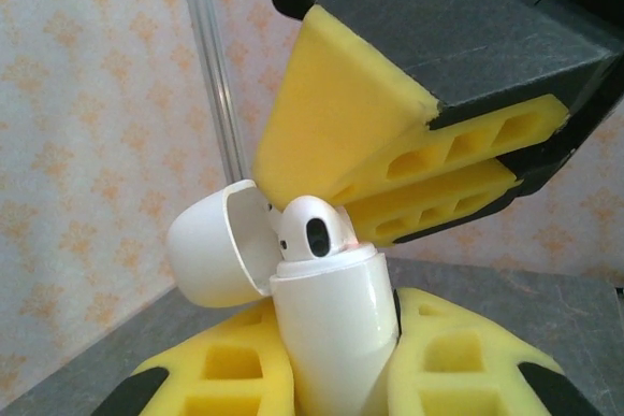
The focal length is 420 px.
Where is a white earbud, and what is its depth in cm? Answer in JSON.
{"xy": [312, 230], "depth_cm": 7.2}
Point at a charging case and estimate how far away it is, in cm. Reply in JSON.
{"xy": [328, 314], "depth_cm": 6.5}
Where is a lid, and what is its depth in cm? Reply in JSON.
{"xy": [216, 244], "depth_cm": 6.9}
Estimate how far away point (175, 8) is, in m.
0.81
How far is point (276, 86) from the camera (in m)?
0.84
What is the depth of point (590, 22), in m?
0.08
